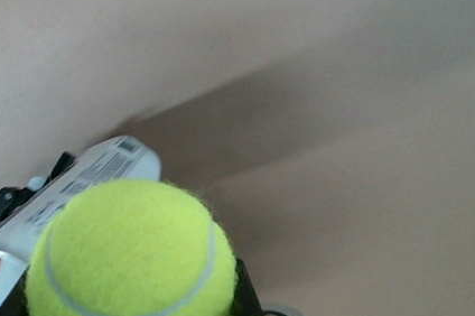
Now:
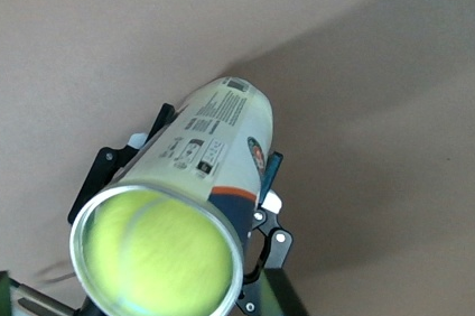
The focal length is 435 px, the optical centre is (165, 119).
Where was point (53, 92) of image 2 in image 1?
out of view
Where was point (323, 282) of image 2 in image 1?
hidden
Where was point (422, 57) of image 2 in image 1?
[290, 121]
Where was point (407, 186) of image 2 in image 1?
[273, 230]
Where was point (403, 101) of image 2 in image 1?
[273, 157]
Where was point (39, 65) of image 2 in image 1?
out of view
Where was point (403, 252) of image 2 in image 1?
[269, 286]
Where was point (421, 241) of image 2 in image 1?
[284, 277]
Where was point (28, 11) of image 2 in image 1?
out of view
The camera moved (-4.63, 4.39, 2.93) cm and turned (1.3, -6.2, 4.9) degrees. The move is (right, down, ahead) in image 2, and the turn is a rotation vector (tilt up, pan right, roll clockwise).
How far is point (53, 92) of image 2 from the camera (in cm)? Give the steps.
Match in image 1: out of view, so can't triangulate
Estimated depth ≈ 40.2 cm
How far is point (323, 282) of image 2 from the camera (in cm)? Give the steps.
Match in image 1: hidden, so can't triangulate
Estimated depth ≈ 39.2 cm
